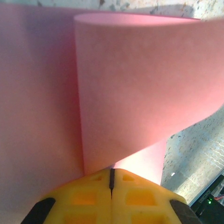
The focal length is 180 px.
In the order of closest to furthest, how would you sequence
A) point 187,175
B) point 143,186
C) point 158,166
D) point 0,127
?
1. point 0,127
2. point 143,186
3. point 158,166
4. point 187,175

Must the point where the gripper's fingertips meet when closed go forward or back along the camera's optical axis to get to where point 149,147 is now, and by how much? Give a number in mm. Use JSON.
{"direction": "forward", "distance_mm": 21}

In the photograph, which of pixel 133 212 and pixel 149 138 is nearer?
pixel 133 212

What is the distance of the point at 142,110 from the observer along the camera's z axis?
0.09 m

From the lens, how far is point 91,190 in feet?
0.23

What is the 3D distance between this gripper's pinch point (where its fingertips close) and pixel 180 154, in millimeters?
91

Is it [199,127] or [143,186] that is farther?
[199,127]

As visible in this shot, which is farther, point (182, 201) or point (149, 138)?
point (149, 138)

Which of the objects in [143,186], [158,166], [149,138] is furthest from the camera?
[158,166]

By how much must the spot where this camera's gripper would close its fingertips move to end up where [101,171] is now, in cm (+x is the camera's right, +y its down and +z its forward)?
(-0.5, -0.6, -0.9)

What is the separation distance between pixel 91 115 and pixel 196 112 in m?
0.10

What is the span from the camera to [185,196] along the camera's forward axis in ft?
0.92

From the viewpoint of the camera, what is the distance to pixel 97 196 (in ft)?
0.21

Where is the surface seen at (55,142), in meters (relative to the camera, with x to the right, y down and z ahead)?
(-0.019, 0.011, 0.062)

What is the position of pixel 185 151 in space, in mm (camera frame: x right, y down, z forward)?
(67, 36, 165)

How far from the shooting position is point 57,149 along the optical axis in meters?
0.06

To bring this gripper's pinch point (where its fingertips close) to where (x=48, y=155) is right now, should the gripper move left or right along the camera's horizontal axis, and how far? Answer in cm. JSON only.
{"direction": "left", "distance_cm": 2.2}

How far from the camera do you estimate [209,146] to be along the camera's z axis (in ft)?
0.73

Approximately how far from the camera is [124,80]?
72mm

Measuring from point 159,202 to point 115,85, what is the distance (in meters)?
0.04

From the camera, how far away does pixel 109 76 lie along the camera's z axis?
66 millimetres

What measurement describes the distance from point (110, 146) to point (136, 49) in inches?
1.76

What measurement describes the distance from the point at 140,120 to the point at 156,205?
0.138ft

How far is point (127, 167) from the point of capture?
106mm

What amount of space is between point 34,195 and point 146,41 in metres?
0.07

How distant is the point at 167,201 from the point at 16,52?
0.06 meters

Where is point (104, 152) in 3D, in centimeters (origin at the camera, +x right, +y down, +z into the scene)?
(-0.3, 1.9, 8.5)
